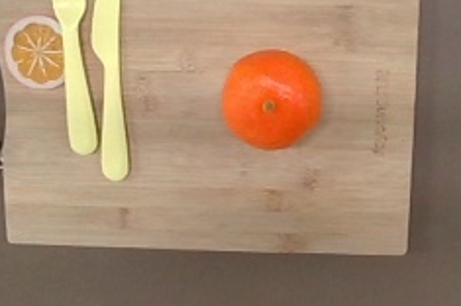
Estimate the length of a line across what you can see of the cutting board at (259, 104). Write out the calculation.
Real size ≈ 32.4 cm
Edges: (4, 96), (412, 109)
Size in pixels = sqrt((412 - 4)^2 + (109 - 96)^2) = 408 px
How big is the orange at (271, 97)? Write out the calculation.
Real size ≈ 7.3 cm
Edges: (271, 50), (271, 148)
Size in pixels = 148 - 50 = 98 px
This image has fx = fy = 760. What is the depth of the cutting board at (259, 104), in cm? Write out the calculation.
Distance from the camera = focal length * real size / size in pixels = 760 * 32.4 / 408 = 60.4 cm
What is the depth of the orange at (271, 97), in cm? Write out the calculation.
Distance from the camera = focal length * real size / size in pixels = 760 * 7.3 / 98 = 56.6 cm
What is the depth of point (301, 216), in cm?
62.0
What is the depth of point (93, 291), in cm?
64.4
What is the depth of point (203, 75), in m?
0.599
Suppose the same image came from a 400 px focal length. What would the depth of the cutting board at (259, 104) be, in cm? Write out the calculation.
Distance from the camera = focal length * real size / size in pixels = 400 * 32.4 / 408 = 31.8 cm
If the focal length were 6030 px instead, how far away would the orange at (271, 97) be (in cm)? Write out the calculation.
Distance from the camera = focal length * real size / size in pixels = 6030 * 7.3 / 98 = 449.2 cm
